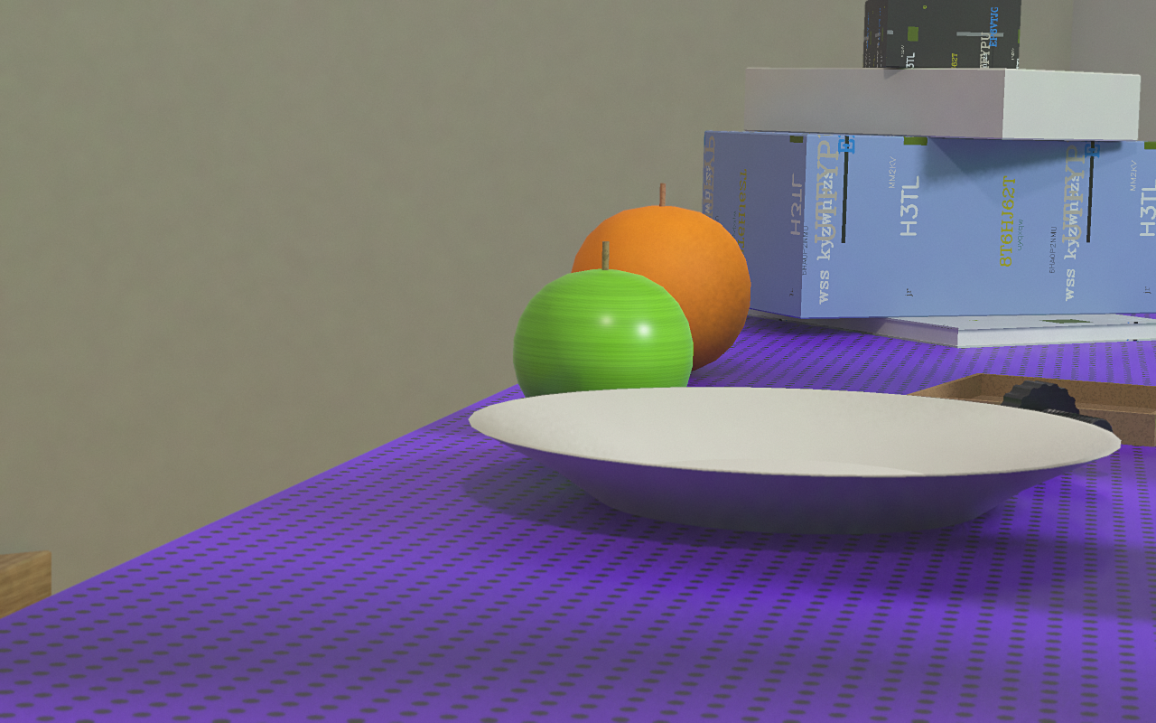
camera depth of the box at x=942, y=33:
4.1 ft
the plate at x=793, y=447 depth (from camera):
2.5 ft
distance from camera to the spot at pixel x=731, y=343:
3.4 ft
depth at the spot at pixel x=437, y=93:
14.0 ft
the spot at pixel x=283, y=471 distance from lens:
13.6 ft
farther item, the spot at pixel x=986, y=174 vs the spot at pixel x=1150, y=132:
the spot at pixel x=1150, y=132
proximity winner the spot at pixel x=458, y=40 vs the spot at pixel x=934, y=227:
the spot at pixel x=934, y=227
